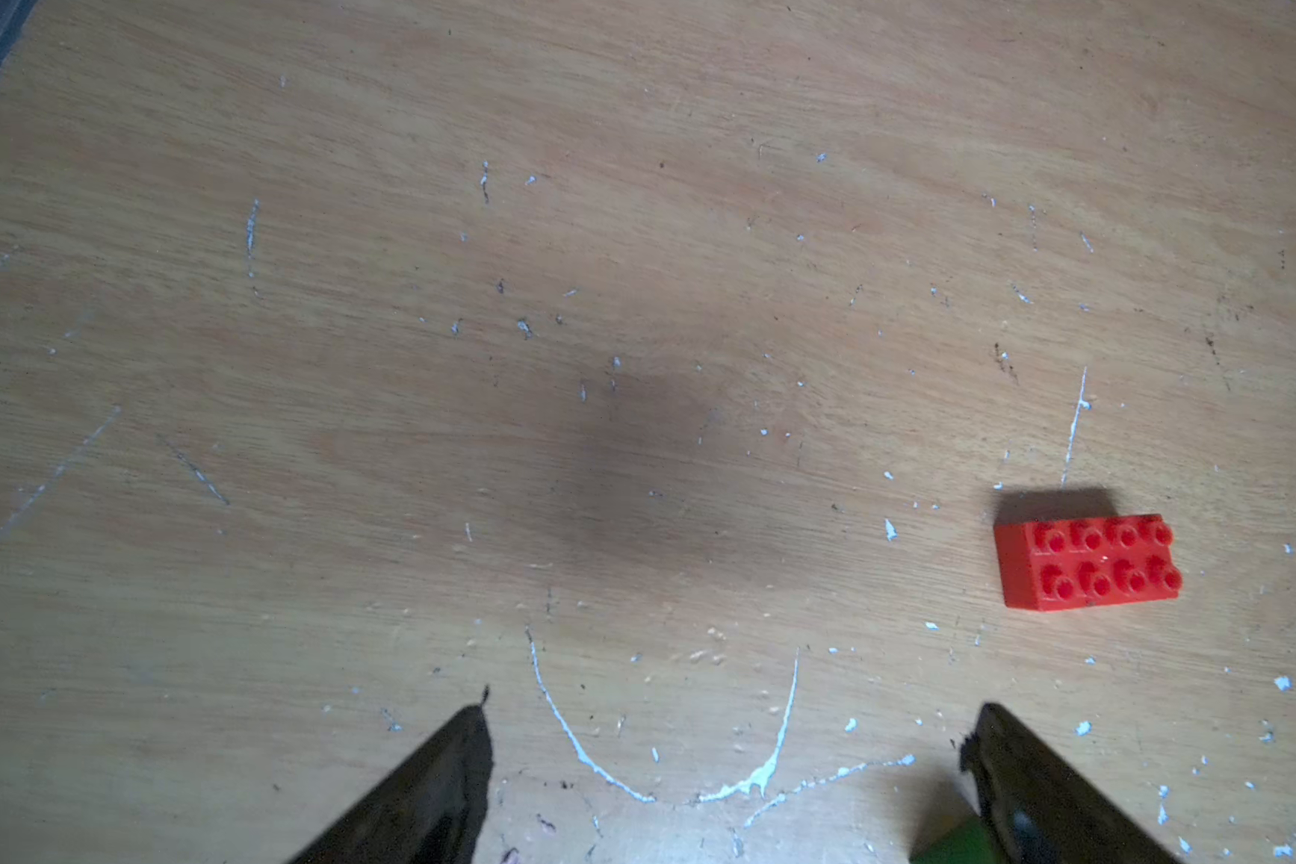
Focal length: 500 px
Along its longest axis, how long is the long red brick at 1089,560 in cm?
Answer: 6.8
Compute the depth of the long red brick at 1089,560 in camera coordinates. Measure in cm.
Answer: 19.8
